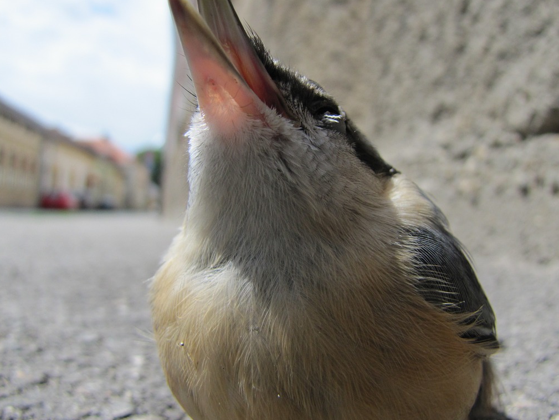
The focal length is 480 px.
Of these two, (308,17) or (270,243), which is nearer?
(270,243)

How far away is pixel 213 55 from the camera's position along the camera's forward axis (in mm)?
1138

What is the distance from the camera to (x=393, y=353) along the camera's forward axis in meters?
1.10

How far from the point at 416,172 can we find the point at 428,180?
0.15 m

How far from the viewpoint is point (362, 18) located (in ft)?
17.1

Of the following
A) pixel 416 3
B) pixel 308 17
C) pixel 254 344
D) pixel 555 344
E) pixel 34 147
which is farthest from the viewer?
pixel 34 147

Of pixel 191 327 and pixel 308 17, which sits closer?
pixel 191 327

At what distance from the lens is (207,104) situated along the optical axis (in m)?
1.24

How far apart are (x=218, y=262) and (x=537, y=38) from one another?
11.4 feet

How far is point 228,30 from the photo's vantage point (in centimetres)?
121

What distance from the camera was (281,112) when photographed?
51.6 inches

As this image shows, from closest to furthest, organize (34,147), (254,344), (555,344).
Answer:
(254,344) → (555,344) → (34,147)

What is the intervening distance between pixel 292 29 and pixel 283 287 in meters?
5.47

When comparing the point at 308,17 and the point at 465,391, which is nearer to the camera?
the point at 465,391

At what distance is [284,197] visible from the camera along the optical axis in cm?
126

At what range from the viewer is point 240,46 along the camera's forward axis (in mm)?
1218

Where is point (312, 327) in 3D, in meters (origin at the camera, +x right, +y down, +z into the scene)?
(0.07, 0.26, 1.09)

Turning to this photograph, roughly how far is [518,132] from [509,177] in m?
0.36

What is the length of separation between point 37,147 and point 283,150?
3880cm

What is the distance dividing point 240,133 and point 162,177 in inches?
737

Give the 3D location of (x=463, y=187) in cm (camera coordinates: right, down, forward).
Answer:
(160, -19, 417)

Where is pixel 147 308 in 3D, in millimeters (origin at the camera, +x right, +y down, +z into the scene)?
(-932, 693, 3388)

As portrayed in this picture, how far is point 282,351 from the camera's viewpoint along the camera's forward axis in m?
1.07
